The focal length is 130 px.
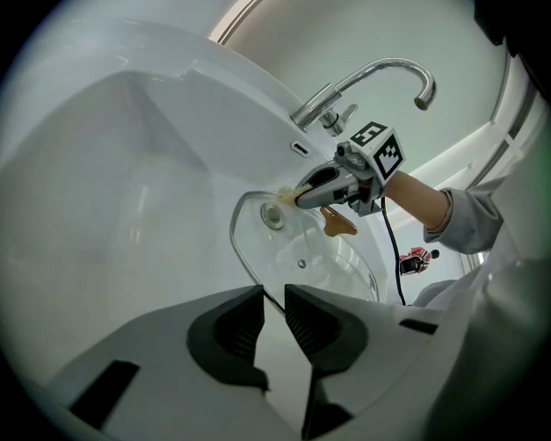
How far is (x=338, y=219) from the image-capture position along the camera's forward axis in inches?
7.90

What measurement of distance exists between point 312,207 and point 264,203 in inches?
4.30

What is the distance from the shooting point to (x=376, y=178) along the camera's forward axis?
0.172 meters

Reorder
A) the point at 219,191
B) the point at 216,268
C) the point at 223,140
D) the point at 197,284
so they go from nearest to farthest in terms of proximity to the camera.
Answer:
the point at 197,284
the point at 216,268
the point at 223,140
the point at 219,191

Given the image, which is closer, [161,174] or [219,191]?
[161,174]

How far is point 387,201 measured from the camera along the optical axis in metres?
1.071

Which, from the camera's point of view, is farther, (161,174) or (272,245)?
(272,245)

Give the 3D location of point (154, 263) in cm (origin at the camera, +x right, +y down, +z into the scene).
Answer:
(-13.0, 4.6, 10.8)

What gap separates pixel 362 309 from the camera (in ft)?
0.165

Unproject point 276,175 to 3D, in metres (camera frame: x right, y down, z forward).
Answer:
(0.002, -0.100, 0.282)

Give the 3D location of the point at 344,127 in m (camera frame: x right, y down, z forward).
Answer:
(0.159, -0.212, 0.247)

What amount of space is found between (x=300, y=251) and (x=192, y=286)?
0.231m

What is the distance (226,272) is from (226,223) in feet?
0.247

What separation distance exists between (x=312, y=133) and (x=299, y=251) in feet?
0.977

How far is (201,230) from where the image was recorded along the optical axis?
167mm

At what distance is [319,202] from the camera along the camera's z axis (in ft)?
0.689

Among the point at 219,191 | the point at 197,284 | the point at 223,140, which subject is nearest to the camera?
the point at 197,284

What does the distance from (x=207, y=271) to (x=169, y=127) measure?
0.204 meters

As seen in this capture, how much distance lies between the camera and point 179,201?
0.158 m

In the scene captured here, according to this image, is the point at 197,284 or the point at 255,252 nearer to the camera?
the point at 197,284

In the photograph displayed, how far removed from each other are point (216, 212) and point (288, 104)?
0.267 metres

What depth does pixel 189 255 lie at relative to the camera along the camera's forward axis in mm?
143

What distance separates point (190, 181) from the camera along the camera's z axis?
7.04 inches
